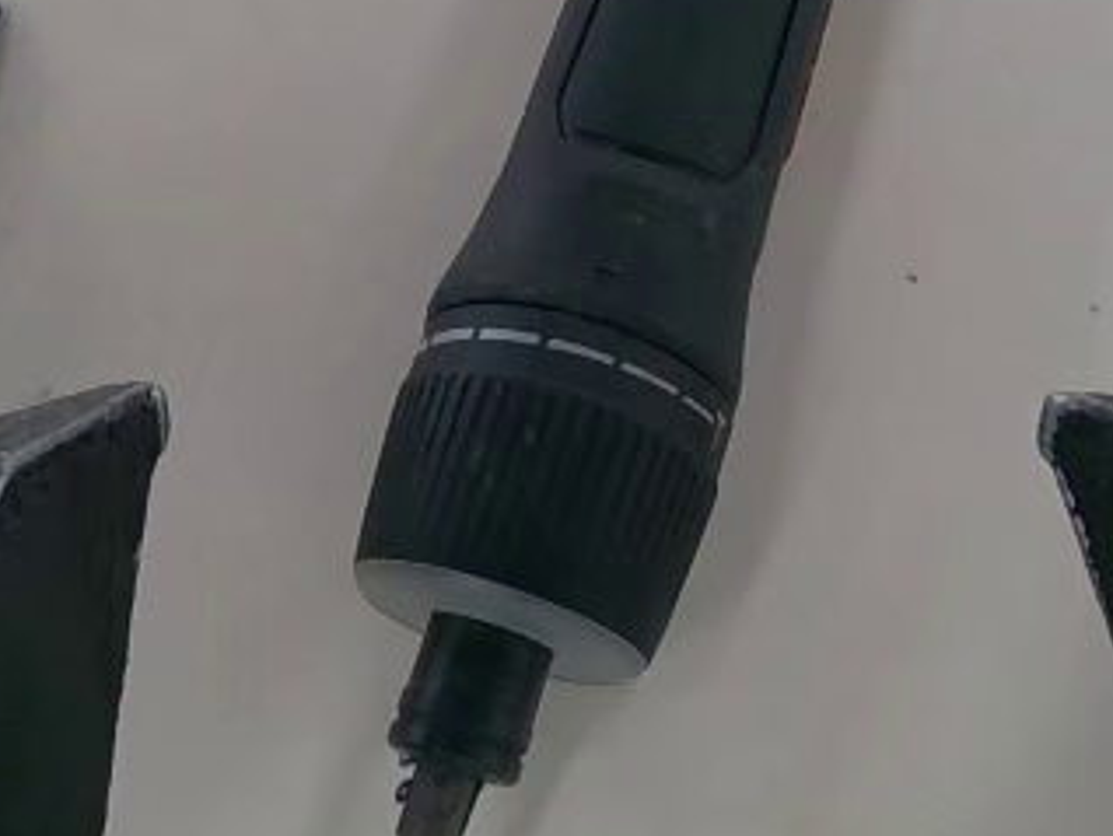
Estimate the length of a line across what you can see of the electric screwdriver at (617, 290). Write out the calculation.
Actual size: about 3.2 cm
Endpoints: (463, 246), (742, 326)
Apparent size = sqrt((742 - 463)^2 + (326 - 246)^2) = 290 px
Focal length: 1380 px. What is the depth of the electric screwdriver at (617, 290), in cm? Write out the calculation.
Distance = focal length * actual size / apparent size = 1380 * 3.2 / 290 = 15.2 cm
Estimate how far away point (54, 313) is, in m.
0.177
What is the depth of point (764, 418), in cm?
16.5
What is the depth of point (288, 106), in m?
0.191
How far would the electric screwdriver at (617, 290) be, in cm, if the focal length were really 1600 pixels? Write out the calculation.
Distance = focal length * actual size / apparent size = 1600 * 3.2 / 290 = 17.7 cm
